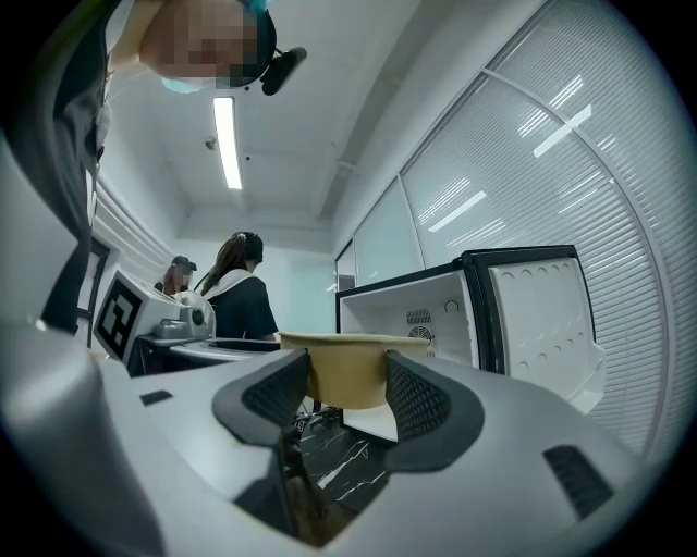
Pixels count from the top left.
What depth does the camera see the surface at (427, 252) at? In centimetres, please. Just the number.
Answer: 104.7
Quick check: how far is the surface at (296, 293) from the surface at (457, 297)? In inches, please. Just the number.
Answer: 101.2
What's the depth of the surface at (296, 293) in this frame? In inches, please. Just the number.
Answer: 107.0
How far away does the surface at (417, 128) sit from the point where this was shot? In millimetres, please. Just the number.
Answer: 1058
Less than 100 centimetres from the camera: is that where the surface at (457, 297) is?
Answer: yes
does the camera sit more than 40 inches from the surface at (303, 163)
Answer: yes
